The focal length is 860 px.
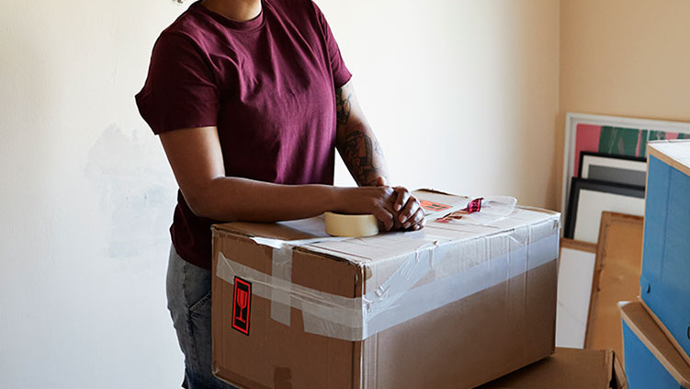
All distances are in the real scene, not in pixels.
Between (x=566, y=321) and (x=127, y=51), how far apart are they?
184 centimetres

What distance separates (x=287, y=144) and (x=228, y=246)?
0.86 feet

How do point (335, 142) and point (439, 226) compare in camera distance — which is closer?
point (439, 226)

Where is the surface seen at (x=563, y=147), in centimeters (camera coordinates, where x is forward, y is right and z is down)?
(323, 82, -18)

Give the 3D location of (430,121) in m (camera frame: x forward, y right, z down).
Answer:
(2.75, 0.27, -0.23)

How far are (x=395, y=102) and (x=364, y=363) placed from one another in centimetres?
151

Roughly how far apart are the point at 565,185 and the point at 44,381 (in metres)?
2.00

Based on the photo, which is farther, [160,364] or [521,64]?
[521,64]

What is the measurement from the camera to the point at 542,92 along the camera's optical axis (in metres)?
3.17

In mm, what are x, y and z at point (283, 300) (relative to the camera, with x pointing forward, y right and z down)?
(1284, -91, 155)

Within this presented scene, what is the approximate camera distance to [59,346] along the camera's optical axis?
2.00 meters

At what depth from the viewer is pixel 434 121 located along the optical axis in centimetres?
276

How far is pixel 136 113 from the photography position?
6.70 ft

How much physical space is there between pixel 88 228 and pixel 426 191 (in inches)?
33.2

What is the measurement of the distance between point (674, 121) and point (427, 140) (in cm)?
87

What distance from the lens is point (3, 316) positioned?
190 centimetres

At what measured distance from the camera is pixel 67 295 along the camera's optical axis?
2.00m

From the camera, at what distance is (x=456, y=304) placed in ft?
4.40

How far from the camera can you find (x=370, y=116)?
2.55 m

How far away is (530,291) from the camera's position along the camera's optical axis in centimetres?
149

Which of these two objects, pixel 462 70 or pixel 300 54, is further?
pixel 462 70

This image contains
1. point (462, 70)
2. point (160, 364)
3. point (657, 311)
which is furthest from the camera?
point (462, 70)

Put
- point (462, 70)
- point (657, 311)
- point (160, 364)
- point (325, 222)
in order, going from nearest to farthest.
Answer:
point (325, 222), point (657, 311), point (160, 364), point (462, 70)
